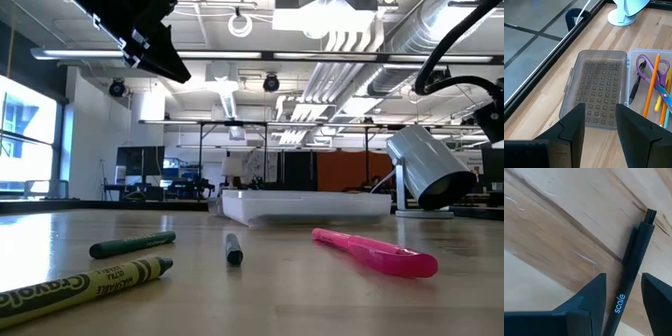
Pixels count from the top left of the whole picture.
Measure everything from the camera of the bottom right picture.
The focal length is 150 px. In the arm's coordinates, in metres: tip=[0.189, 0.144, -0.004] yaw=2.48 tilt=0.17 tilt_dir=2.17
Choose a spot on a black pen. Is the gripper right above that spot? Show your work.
Black pen: at (631, 268)
Spot straight below the gripper: (623, 275)
Offset right in the picture ≈ 0.006 m
Offset up in the picture ≈ 0.006 m
Picture right, in the arm's axes = (cos(yaw), sin(yaw)) = (cos(2.48), sin(2.48)) = (-0.789, 0.614)
Picture up, in the arm's axes = (-sin(yaw), cos(yaw)) = (-0.614, -0.789)
Move = offset right × picture right + offset up × picture up = 0.006 × (-0.789, 0.614) + 0.006 × (-0.614, -0.789) = (-0.008, -0.001) m
Goal = tip + move = (0.189, 0.144) + (-0.008, -0.001) = (0.181, 0.143) m
Distance to move = √((-0.008)² + (-0.001)²) = 0.008 m
Lined up (within 0.02 m)? 0.008 < 0.02, so yes
